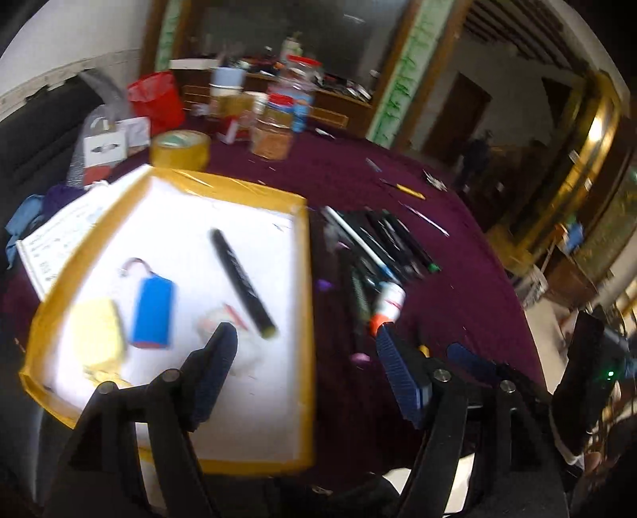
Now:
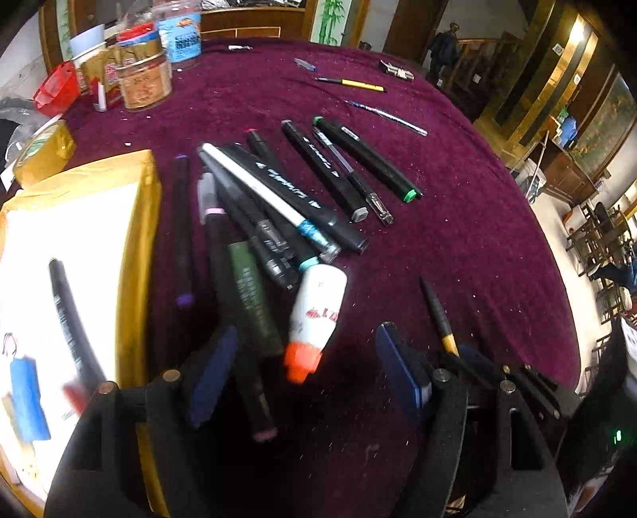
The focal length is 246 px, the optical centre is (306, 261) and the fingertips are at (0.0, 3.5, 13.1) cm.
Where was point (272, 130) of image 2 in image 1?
[358, 211]
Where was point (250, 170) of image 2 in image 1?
[354, 229]
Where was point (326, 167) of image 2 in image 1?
[390, 241]
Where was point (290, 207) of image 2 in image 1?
[376, 255]
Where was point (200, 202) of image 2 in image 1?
[326, 239]
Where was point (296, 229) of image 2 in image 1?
[378, 266]
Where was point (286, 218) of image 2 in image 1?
[373, 260]
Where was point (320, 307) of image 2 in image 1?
[393, 301]
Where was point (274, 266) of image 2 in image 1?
[369, 279]
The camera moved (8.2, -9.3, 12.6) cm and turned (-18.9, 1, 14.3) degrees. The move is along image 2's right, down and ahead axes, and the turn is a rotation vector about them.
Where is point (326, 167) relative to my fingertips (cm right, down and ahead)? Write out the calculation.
Match in image 1: (390, 241)
Lens distortion: too large to triangulate
Depth by eye ~ 20.7 cm
Right of the camera ~ 1.8 cm
Down from the camera ~ -8.4 cm
From the fingertips = (right, down, depth) - fingertips = (1.8, -8.4, 20.7) - (0.0, 3.5, 13.1) = (1.8, -11.9, 7.6) cm
Would the fingertips close on that exact spot? no
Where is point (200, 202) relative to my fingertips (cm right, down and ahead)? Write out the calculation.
Match in image 1: (326, 239)
Lens distortion: too large to triangulate
Depth by eye ~ 17.4 cm
Right of the camera ~ -8.2 cm
Down from the camera ~ -4.6 cm
From the fingertips = (right, down, depth) - fingertips = (-8.2, -4.6, 17.4) - (0.0, 3.5, 13.1) = (-8.2, -8.1, 4.3) cm
Would the fingertips close on that exact spot? no
